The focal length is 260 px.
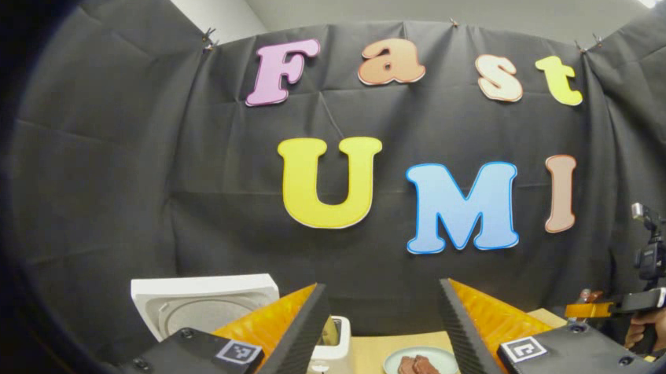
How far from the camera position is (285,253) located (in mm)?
615

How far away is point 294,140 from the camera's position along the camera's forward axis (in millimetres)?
611

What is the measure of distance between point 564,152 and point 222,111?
102.6cm

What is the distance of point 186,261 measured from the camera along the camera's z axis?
673mm

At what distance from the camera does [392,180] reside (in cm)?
57.5

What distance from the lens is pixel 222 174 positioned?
653 millimetres

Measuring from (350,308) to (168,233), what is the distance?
0.583m

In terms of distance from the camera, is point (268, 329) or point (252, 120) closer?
point (268, 329)

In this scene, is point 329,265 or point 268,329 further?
point 329,265

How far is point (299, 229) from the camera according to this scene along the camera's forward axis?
608 mm

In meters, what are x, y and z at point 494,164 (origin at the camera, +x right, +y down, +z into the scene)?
(0.393, -0.061, 0.521)

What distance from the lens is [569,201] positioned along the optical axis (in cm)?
48.6

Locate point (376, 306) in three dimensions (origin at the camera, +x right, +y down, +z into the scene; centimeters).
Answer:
(9.8, 35.0, 57.6)

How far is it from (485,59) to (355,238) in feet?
2.206

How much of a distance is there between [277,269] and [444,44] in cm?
84.5

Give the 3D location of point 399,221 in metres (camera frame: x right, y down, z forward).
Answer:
(0.154, 0.094, 0.567)

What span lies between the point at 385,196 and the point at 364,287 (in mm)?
264

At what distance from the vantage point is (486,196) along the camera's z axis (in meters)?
0.524

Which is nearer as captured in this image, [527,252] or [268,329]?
[268,329]

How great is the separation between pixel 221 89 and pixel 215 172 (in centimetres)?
28.8

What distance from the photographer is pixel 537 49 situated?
0.498 m
